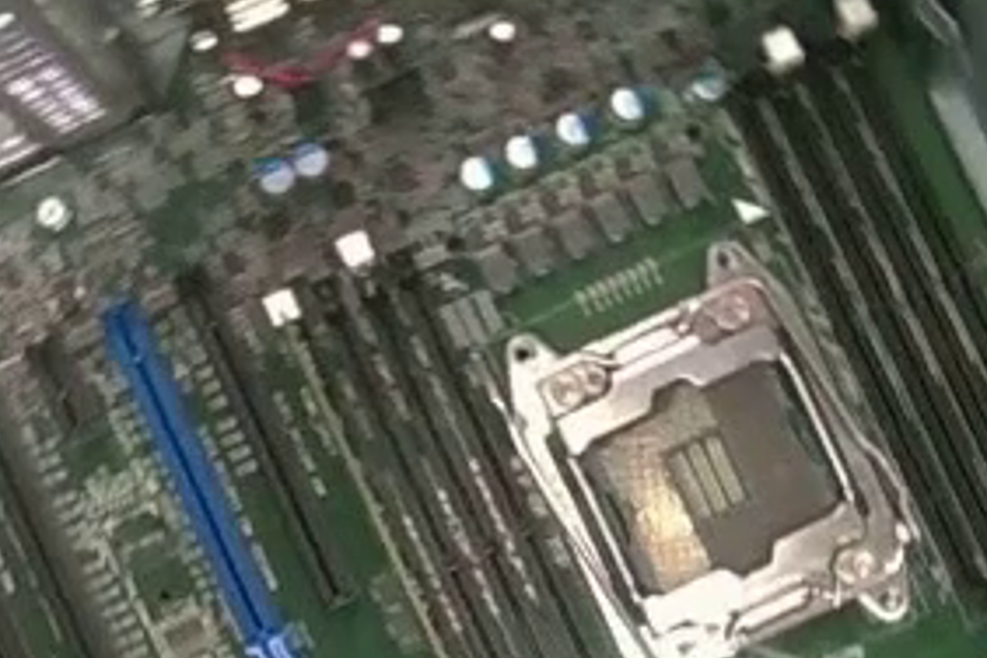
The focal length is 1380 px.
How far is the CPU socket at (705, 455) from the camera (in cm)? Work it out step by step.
Physical span: about 8.2 cm
Edge pixels: (639, 323), (789, 623)
Apparent span = sqrt((789 - 639)^2 + (623 - 323)^2) = 335 px
Depth = focal length * physical span / apparent span = 1380 * 8.2 / 335 = 33.8 cm
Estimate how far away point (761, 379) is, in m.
0.341
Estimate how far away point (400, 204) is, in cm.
34.7
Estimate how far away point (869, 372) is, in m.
0.341
